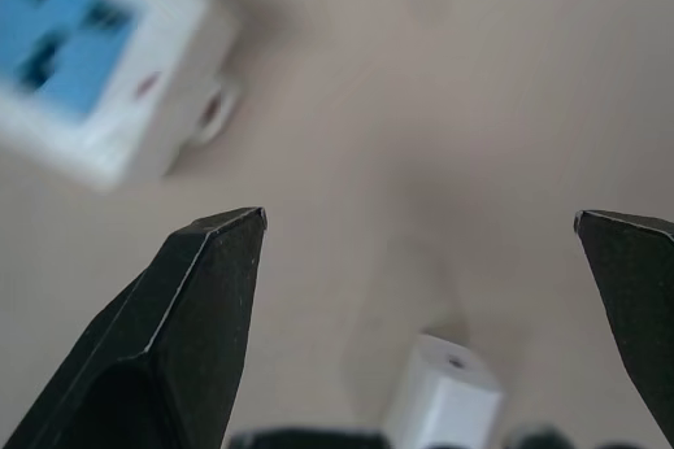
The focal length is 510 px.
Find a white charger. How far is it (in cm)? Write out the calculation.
Location: (446, 404)
Edges: (395, 395), (490, 431)
Size in the image = sqrt((490 - 395)^2 + (431 - 395)^2) = 102 px
True size: about 3.3 cm
Distance from the camera = focal length * true size / size in the image = 510 * 3.3 / 102 = 16.5 cm
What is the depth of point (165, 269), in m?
0.069
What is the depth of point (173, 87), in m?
0.144
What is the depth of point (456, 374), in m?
0.163
